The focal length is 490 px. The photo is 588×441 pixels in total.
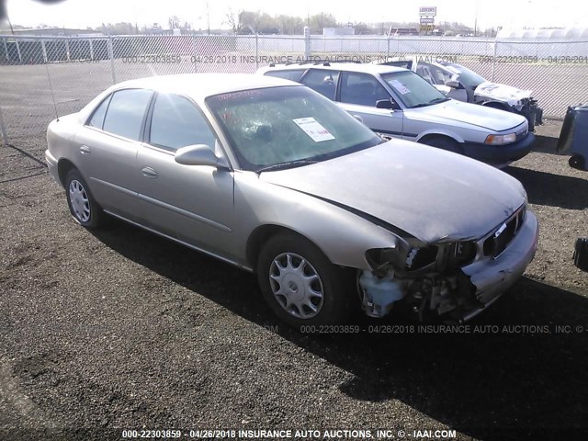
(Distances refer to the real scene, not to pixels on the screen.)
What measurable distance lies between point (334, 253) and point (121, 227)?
3113 mm

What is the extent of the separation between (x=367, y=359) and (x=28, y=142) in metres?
9.29

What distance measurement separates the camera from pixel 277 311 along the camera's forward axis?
3408 mm

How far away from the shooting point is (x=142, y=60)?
17.8m

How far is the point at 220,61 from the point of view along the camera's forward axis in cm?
1705

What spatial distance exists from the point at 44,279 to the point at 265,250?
212 centimetres

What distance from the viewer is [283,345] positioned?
3180mm

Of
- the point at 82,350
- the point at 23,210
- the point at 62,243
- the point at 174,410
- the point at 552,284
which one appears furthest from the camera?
the point at 23,210

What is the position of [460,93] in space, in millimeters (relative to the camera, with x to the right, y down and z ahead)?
(3350, -2556, 9742)

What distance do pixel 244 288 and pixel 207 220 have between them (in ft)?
2.22

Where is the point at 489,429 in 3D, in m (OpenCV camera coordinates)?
(0.99, 1.06, 2.47)

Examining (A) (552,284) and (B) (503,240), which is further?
(A) (552,284)

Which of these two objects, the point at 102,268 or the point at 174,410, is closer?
the point at 174,410

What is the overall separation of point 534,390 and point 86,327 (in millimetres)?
2908

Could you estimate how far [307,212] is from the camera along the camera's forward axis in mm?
2990

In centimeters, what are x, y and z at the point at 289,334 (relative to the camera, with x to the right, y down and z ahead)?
(-3, 78, 330)

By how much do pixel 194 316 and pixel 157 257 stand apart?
1.15 meters

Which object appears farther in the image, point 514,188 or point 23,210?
point 23,210

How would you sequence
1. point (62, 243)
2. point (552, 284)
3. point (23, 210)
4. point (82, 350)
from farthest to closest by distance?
point (23, 210) → point (62, 243) → point (552, 284) → point (82, 350)

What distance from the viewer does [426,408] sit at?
263 cm

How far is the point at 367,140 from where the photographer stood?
13.6 ft

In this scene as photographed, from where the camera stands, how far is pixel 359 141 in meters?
4.07

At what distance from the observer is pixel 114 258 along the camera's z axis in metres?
4.48
